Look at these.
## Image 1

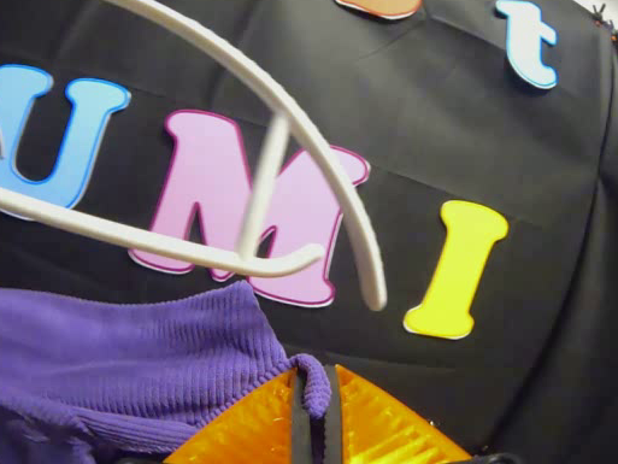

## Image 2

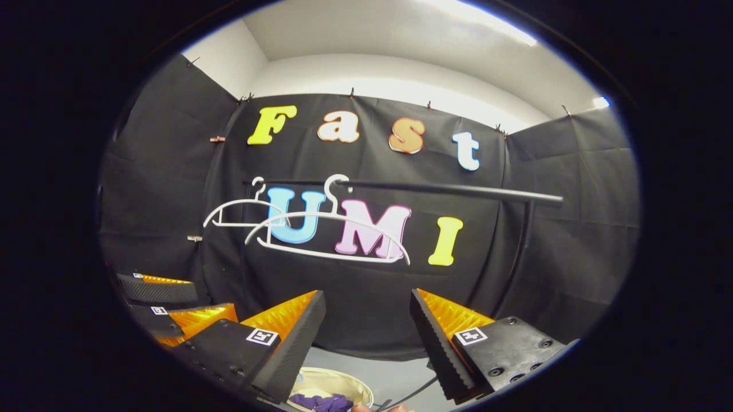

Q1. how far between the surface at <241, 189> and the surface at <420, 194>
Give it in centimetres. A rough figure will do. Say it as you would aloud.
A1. Ninety-nine centimetres.

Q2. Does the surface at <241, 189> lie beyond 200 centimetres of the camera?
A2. No.

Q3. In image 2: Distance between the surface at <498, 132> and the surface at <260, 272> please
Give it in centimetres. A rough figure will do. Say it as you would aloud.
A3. One hundred eighty-seven centimetres.

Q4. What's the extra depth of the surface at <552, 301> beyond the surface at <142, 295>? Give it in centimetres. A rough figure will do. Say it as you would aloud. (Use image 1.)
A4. Thirteen centimetres.

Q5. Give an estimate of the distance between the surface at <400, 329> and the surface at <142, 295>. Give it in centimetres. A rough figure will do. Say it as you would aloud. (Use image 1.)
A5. Forty-four centimetres.

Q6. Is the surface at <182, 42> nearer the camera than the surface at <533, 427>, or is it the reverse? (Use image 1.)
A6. The surface at <182, 42>.

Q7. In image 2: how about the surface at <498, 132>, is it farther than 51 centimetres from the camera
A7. Yes.

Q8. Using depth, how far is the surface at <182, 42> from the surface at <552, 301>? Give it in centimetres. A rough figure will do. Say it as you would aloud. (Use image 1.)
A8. Ninety-four centimetres.

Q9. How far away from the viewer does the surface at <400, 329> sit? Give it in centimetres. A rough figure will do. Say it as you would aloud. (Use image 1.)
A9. Sixty-five centimetres.

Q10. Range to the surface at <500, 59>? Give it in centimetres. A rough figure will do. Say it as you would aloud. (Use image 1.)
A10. Sixty-six centimetres.

